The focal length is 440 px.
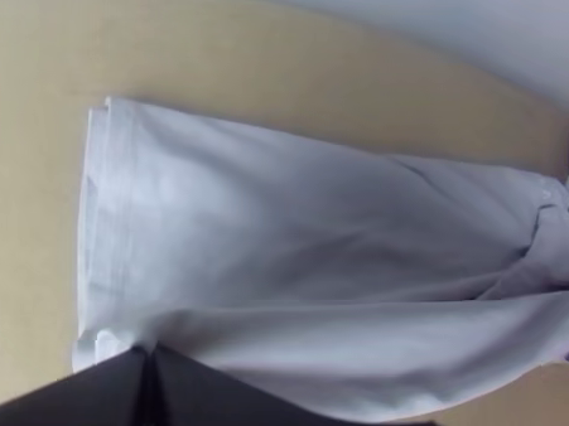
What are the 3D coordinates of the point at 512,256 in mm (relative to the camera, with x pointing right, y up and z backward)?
(224, -35, -376)

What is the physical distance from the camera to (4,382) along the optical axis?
6.82 inches

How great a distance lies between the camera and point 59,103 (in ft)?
0.828

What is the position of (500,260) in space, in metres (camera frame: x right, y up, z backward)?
(0.203, -0.037, -0.365)

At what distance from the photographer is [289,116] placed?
33.2cm

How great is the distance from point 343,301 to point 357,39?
0.285 m

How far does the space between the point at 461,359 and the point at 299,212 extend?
139mm

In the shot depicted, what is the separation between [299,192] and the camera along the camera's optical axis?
29.0cm

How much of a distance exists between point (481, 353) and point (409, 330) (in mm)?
74

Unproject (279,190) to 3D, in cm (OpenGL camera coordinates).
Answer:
(-0.3, 1.4, -28.3)

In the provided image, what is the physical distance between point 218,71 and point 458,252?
24.0 centimetres

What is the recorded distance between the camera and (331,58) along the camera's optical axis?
39.1 cm

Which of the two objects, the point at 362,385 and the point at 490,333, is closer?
the point at 362,385

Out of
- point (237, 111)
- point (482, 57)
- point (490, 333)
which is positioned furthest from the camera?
point (482, 57)

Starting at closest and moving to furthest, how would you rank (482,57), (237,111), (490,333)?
(490,333)
(237,111)
(482,57)

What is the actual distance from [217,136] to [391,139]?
17.1 centimetres

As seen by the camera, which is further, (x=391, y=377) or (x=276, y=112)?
(x=276, y=112)

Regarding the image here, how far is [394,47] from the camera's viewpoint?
457 millimetres

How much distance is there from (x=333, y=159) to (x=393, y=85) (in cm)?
15.8

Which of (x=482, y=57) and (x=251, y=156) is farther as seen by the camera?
(x=482, y=57)

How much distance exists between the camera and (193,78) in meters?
0.308

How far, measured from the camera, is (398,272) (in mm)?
304

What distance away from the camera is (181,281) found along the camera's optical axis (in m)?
0.237
